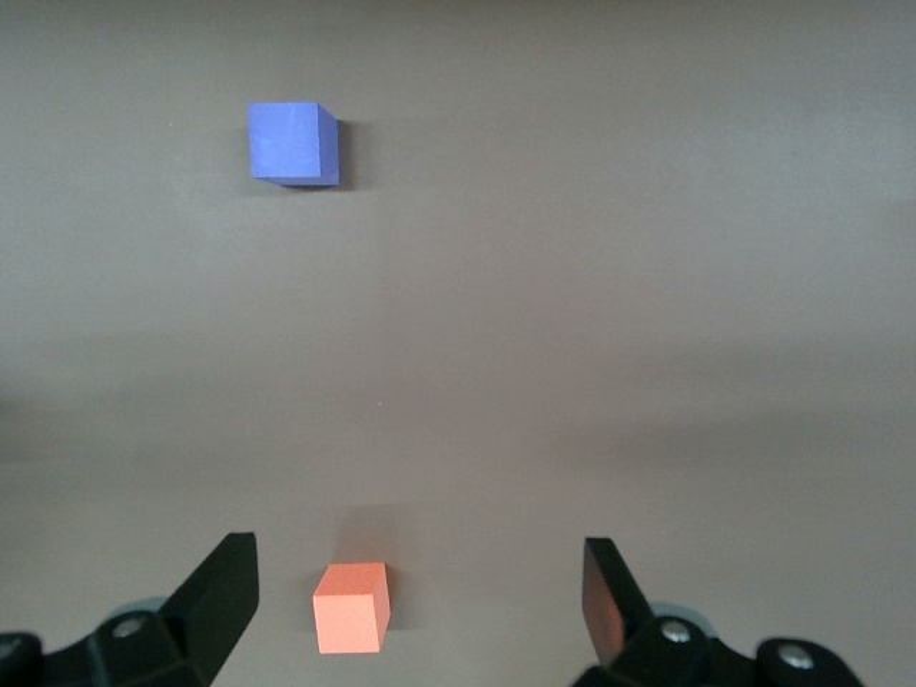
**Question:** Give the sideways direction in the photo in which the orange block at pixel <351, 604> must be moved to align with the gripper.
**Answer:** Right.

**Question:** Does the blue block at pixel <291, 135> need to be pushed right or left to be horizontally centred in the photo?
**Answer:** Right.

**Question:** Would a 0.2m advance of the gripper leave its fingertips short of the spot where they're even with the blue block at pixel <291, 135>?
**Answer:** Yep.

**Question:** Which vertical direction in the frame moves the gripper toward the orange block at pixel <351, 604>?
**Answer:** Down.

